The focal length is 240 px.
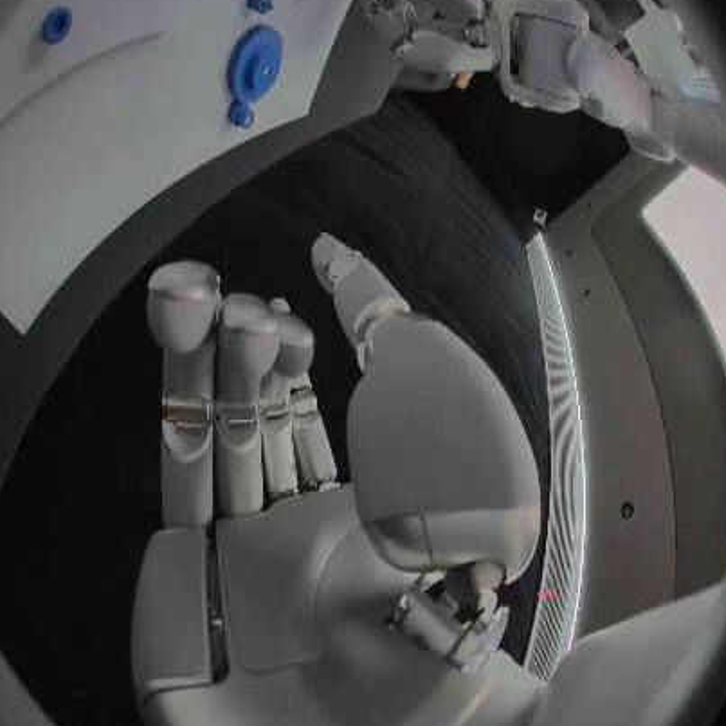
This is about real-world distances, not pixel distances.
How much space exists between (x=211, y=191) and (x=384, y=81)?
1.692 feet

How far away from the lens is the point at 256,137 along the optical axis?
0.729 ft

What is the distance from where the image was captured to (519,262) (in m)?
1.89

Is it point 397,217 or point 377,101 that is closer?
point 377,101

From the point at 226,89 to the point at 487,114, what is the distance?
285.4cm

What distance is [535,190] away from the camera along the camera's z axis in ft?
6.48

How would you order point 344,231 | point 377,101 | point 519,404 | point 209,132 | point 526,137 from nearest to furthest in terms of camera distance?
point 209,132 < point 377,101 < point 344,231 < point 519,404 < point 526,137

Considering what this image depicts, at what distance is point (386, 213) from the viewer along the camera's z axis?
1.04m

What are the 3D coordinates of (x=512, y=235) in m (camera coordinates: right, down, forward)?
(1.512, -0.990, 2.050)

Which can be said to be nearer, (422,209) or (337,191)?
(337,191)

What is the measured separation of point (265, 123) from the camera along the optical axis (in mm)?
211

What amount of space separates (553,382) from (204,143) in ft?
6.48

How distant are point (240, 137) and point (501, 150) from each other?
9.371 feet

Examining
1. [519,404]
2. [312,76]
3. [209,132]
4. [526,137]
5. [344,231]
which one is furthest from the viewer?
[526,137]

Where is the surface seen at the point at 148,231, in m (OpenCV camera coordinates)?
(-0.197, -0.097, 0.155)

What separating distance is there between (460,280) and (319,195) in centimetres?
77.3

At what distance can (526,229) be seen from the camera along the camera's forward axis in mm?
2273

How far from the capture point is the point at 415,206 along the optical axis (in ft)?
3.90

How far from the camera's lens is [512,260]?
1780mm

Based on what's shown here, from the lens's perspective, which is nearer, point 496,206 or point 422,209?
point 422,209

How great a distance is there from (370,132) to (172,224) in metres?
1.50

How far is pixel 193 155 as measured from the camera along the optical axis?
5.83 inches

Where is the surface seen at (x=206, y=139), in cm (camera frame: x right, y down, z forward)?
(-13.6, -15.9, 14.9)
